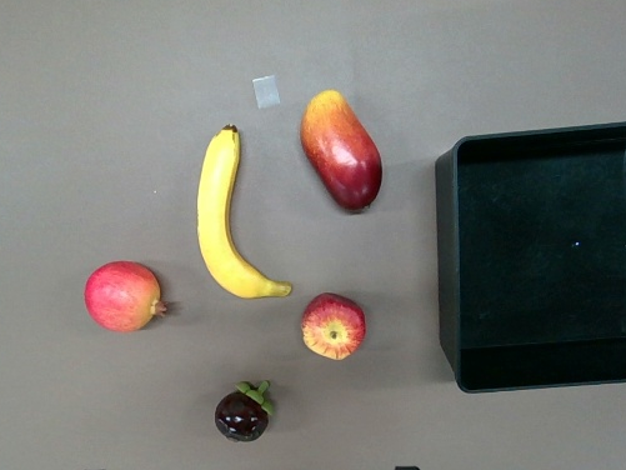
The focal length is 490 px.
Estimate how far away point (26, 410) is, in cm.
60.4
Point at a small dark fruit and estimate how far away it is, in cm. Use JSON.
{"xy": [244, 413], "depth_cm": 53.6}
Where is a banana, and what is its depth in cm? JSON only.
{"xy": [233, 271], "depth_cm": 51.9}
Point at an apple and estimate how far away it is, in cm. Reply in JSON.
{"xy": [332, 323], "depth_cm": 50.0}
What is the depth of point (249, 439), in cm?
54.7
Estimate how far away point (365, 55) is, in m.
0.495
